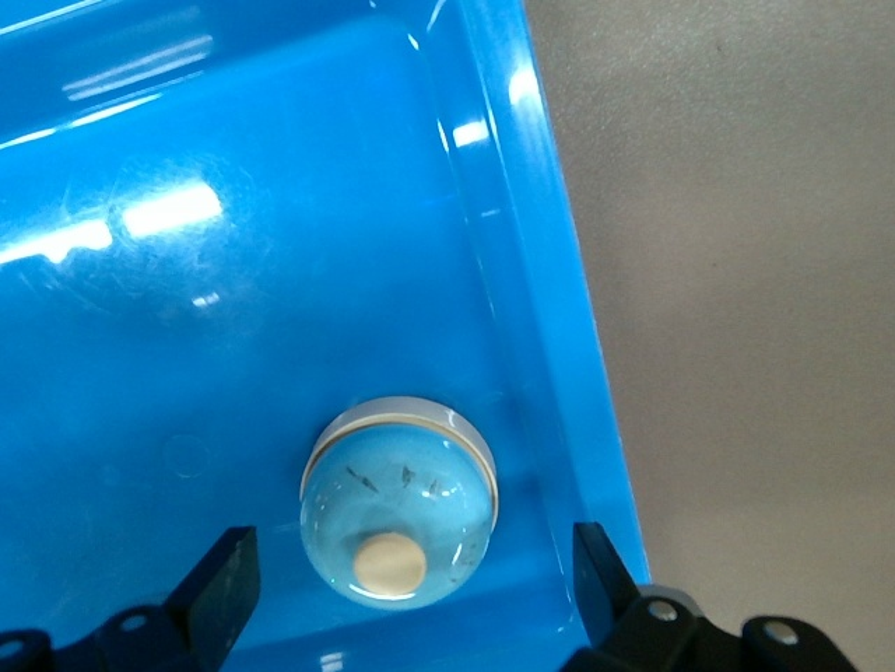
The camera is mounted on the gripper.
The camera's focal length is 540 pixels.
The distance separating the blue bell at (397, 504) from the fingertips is 2.4 cm.
